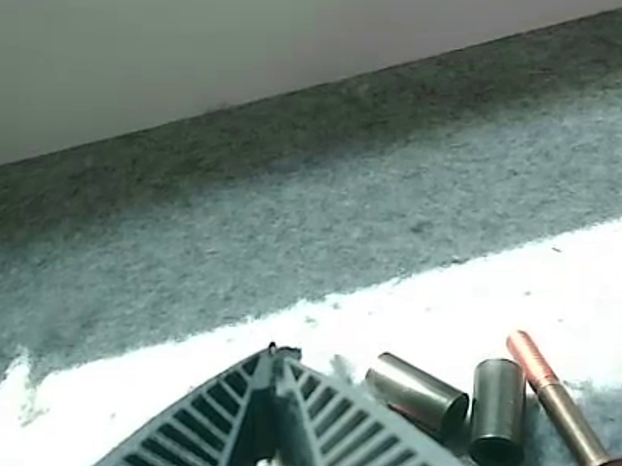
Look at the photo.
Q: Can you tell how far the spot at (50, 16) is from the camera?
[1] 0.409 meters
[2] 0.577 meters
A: [1] 0.409 meters
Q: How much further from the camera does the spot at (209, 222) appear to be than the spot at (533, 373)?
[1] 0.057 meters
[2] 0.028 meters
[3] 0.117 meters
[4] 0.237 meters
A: [3] 0.117 meters
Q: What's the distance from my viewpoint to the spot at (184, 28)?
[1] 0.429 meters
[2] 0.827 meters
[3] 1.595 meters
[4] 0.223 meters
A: [1] 0.429 meters
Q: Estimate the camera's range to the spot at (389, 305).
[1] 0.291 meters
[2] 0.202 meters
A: [1] 0.291 meters
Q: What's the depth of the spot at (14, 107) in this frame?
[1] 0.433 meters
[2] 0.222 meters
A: [1] 0.433 meters
